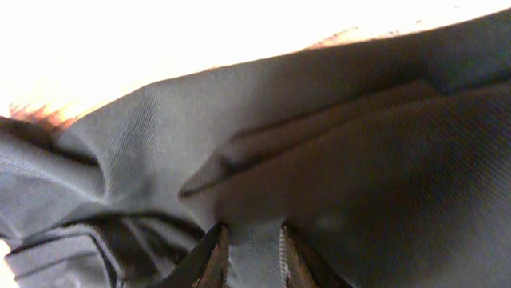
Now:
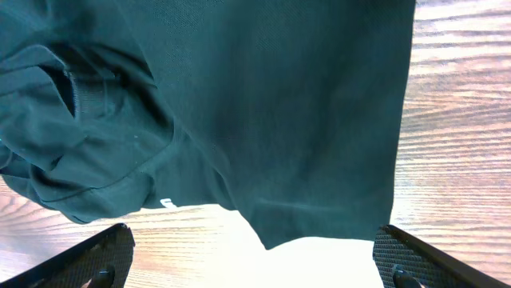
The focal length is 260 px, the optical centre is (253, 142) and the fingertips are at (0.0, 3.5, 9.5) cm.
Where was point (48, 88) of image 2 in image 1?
[93, 259]
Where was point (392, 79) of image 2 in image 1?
out of view
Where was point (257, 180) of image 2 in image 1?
out of view
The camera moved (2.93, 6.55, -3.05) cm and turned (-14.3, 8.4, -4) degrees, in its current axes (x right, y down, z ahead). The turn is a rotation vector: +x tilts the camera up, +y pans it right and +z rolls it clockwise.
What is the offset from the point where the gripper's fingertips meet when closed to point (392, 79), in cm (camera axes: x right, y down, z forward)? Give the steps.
Match in image 1: out of view, so can't triangulate
Depth: about 14.4 cm
Right of the camera = (x - centre x) * depth / focal length = (392 - 253) * 14.4 / 260 = 7.7 cm
Down from the camera = (y - centre y) * depth / focal length = (79 - 142) * 14.4 / 260 = -3.5 cm
From the fingertips = (right, down, depth) - fingertips = (7.7, -3.5, 14.4) - (0.0, 3.5, 9.5) = (7.7, -7.0, 4.9) cm
Between the fingers? no
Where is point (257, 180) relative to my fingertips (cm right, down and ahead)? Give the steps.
Match in image 1: out of view, so can't triangulate
Depth: about 18.4 cm
Right of the camera = (x - centre x) * depth / focal length = (257 - 253) * 18.4 / 260 = 0.3 cm
Down from the camera = (y - centre y) * depth / focal length = (180 - 142) * 18.4 / 260 = 2.7 cm
From the fingertips = (right, down, depth) - fingertips = (0.3, 2.7, 18.4) - (0.0, 3.5, 9.5) = (0.3, -0.8, 8.9) cm
Between the fingers? no
